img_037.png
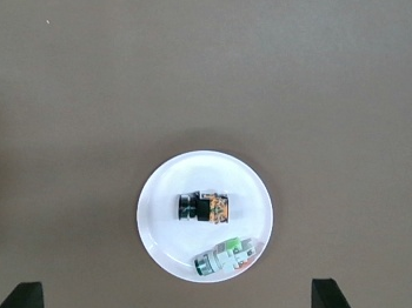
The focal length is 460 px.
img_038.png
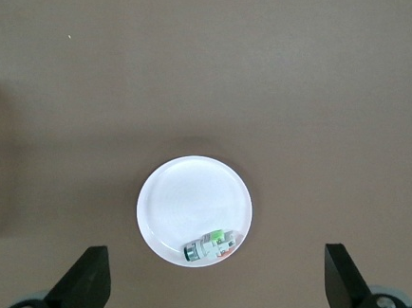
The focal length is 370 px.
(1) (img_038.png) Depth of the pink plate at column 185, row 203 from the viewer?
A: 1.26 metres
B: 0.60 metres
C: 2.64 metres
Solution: B
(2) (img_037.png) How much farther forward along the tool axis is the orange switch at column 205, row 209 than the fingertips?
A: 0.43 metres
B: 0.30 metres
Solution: A
